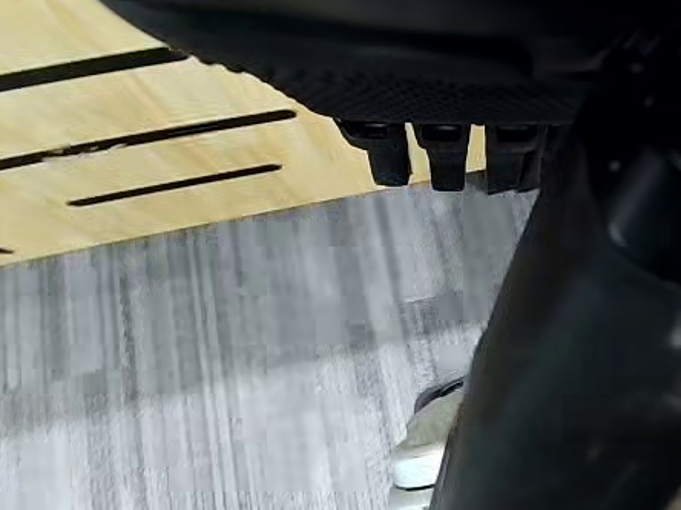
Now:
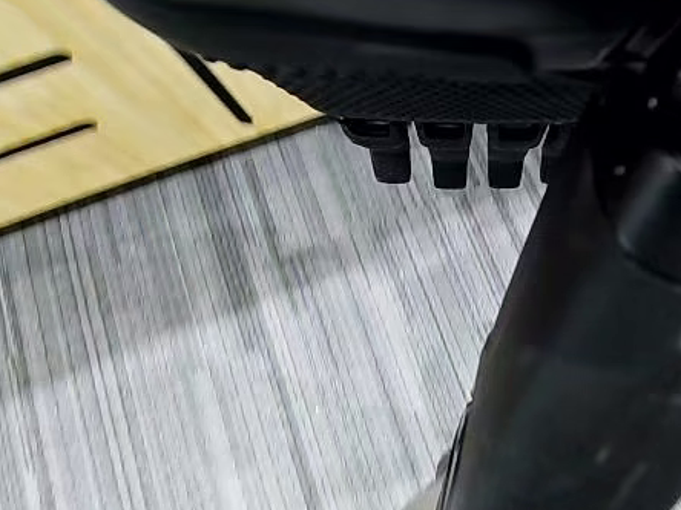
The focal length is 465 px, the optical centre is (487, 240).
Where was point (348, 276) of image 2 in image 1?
[466, 331]
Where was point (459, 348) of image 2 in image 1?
hidden
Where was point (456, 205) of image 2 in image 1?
hidden
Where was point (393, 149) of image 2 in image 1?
on the gripper
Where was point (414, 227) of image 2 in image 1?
hidden
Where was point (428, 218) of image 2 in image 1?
hidden
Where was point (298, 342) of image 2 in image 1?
[410, 394]
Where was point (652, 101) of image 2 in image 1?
on the gripper
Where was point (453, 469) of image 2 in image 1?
on the gripper
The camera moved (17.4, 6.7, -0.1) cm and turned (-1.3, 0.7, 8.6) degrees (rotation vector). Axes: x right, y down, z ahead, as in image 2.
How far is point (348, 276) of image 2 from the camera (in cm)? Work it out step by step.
Same point in image 1: (466, 331)
Lens distortion: small
Without the rotation = (466, 331) rotated by (1.3, -0.7, -8.6) degrees = (473, 323)
Disparity in x = 473 - 348 = 125 px
Pixels from centre = 473 - 487 = -14 px
Depth = (focal length · move right - pixels from centre · move ahead) / disparity = (465 · 17.4 - (-14) · (-0.1)) / 125 = (8091 - 1.4) / 125 = 8089.6 / 125 = 64.7 cm
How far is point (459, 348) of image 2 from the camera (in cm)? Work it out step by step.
Same point in image 1: hidden, so can't triangulate
Depth by eye ≈ 61.6 cm
